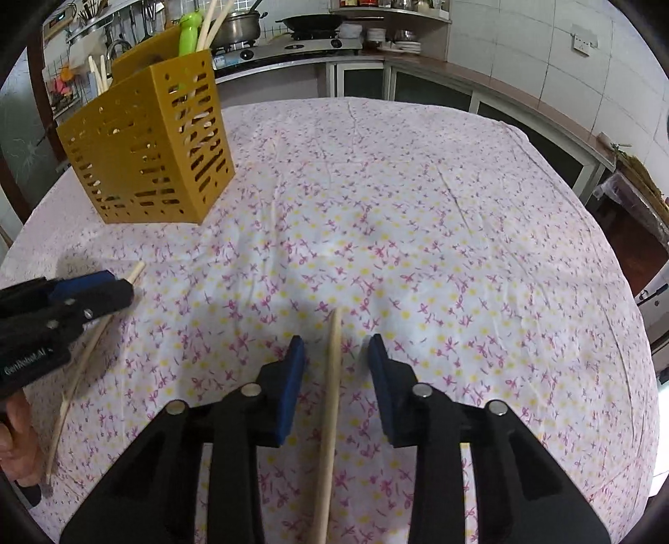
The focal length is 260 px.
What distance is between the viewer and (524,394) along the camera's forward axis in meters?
0.102

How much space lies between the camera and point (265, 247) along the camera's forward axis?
0.164m

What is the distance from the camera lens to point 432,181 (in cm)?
20.7

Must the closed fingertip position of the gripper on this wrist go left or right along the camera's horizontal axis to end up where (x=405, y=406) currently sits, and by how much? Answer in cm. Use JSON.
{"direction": "right", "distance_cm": 2.1}

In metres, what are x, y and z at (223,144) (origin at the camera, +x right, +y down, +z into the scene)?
(-0.101, -0.117, 0.193)

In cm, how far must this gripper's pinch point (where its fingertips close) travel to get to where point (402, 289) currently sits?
4.9

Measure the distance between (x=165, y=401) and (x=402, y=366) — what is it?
0.123m

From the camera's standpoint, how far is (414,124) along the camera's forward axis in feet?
0.951

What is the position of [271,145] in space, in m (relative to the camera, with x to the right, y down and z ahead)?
(-0.071, -0.144, 0.254)

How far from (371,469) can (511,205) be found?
0.770 ft

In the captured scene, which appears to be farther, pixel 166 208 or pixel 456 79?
pixel 456 79

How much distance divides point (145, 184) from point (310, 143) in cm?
17.3

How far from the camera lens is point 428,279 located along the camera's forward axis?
147mm

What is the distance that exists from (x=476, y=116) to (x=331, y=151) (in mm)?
318

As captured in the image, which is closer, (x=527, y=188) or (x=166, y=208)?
(x=166, y=208)

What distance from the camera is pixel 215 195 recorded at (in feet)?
0.650

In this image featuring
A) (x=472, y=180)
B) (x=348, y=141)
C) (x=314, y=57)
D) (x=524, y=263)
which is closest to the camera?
(x=524, y=263)

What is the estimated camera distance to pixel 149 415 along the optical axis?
0.099 meters

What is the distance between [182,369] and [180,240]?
10.3 cm

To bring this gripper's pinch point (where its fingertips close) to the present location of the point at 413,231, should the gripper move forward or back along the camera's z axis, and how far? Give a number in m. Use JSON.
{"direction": "forward", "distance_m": 0.040}

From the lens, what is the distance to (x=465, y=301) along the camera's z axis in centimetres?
13.7

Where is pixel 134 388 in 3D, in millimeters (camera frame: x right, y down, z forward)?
(-119, 67, 107)

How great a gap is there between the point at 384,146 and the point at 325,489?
286mm

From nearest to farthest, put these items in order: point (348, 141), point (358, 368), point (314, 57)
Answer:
point (358, 368)
point (348, 141)
point (314, 57)

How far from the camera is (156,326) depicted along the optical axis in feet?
0.430

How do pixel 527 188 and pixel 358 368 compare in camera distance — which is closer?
pixel 358 368

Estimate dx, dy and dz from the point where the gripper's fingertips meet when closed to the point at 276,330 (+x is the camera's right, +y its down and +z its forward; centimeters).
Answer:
(-3.2, -0.7, 0.2)
